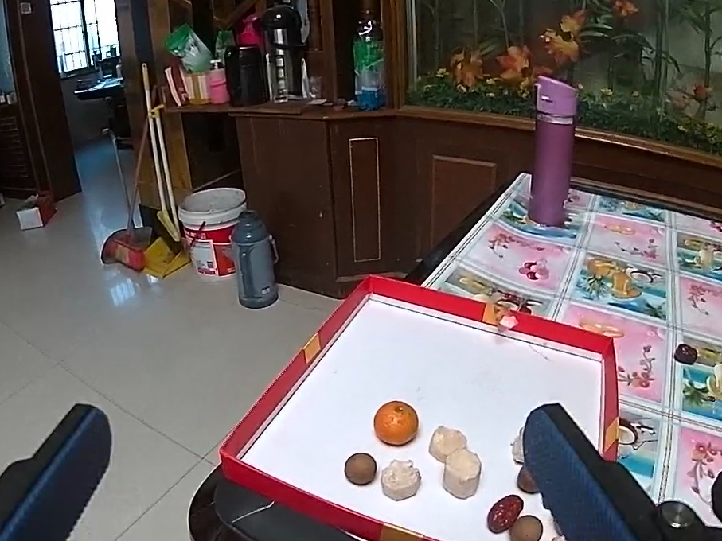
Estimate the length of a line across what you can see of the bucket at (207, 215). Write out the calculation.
True size: about 40.0 cm
Edge pixels: (211, 188), (211, 279)
Size in pixels = 279 - 188 = 91 px
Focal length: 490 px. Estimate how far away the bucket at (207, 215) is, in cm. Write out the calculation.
Depth = focal length * true size / size in pixels = 490 * 40.0 / 91 = 215.4 cm
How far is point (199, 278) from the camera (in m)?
2.137
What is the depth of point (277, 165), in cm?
179.7
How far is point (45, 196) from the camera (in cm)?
307.1
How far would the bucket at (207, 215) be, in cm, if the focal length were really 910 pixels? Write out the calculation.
Depth = focal length * true size / size in pixels = 910 * 40.0 / 91 = 400.0 cm
